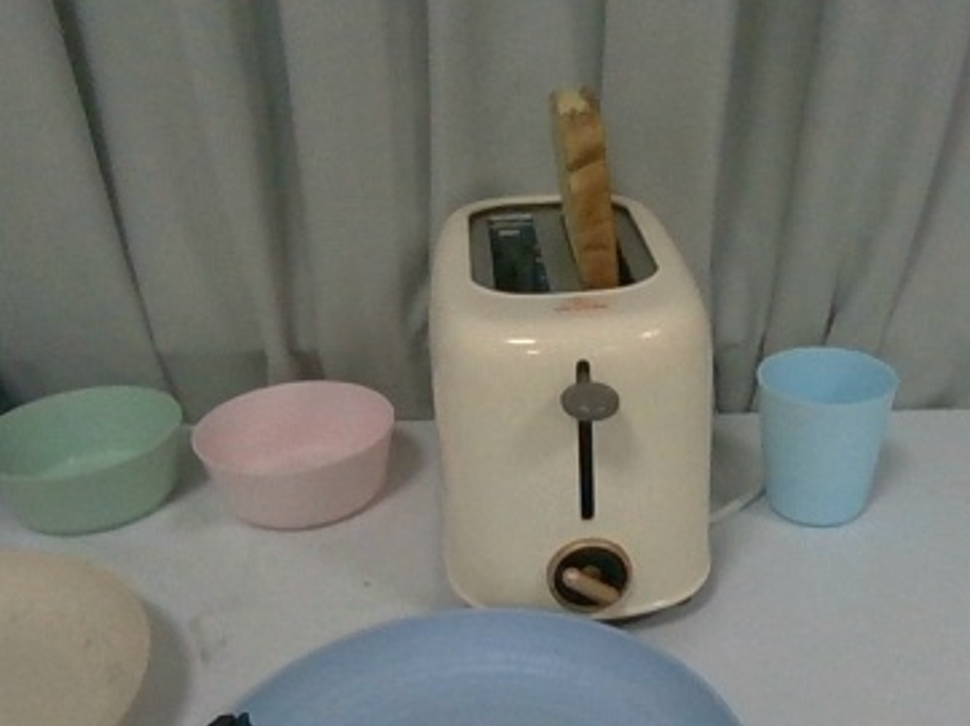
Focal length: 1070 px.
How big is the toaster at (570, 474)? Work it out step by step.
Actual size ≈ 18.9 cm
Edges: (570, 242), (570, 609)
Size in pixels = 609 - 242 = 367 px
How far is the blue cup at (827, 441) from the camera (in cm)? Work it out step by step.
Actual size ≈ 10.3 cm
Edges: (827, 346), (827, 523)
Size in pixels = 523 - 346 = 177 px
Depth = focal length · actual size / size in pixels = 1070 · 10.3 / 177 = 62.3 cm
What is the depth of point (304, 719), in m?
0.46
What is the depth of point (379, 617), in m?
0.55
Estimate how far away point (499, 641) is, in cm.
49.4
